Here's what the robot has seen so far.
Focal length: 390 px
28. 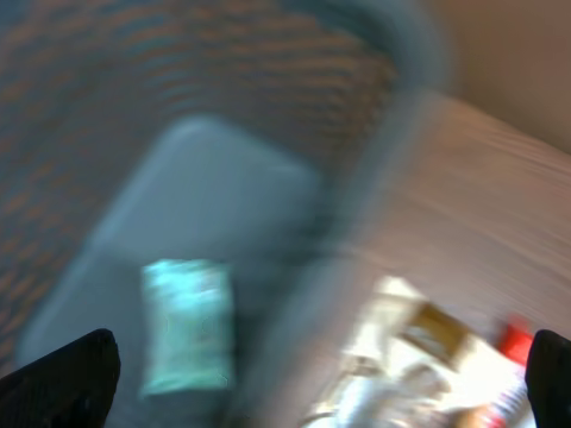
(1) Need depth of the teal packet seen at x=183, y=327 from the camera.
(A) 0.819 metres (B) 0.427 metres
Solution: (B)
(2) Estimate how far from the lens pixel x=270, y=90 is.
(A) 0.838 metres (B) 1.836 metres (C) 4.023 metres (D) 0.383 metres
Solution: (D)
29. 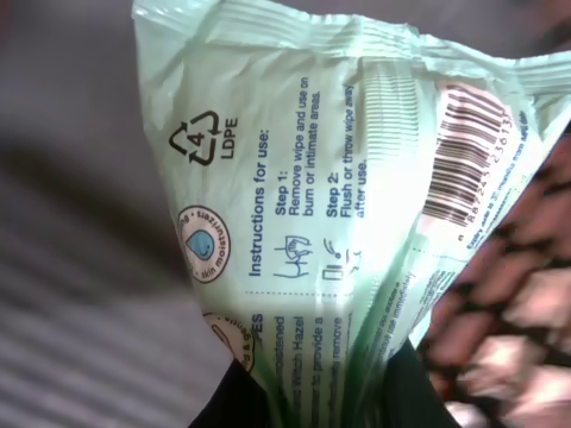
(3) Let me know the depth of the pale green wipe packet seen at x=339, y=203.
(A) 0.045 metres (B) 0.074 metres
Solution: (B)
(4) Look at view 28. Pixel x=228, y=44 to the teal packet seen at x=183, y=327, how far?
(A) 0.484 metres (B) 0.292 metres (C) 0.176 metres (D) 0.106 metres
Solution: (B)
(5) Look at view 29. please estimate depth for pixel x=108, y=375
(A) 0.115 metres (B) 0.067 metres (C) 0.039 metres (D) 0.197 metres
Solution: (D)
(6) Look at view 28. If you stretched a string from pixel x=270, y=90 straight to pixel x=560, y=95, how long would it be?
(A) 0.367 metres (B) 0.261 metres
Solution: (A)
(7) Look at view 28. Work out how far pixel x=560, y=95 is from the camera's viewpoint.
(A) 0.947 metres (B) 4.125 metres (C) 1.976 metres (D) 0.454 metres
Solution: (D)
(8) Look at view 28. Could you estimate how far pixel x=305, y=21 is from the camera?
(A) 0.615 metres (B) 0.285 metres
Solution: (B)
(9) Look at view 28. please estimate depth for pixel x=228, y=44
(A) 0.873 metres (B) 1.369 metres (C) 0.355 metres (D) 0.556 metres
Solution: (C)
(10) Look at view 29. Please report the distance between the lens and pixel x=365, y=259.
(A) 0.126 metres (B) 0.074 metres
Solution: (B)
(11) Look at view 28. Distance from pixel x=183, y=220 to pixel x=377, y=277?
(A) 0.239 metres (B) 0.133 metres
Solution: (A)
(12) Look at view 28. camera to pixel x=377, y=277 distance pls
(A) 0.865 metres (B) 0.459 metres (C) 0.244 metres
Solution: (B)
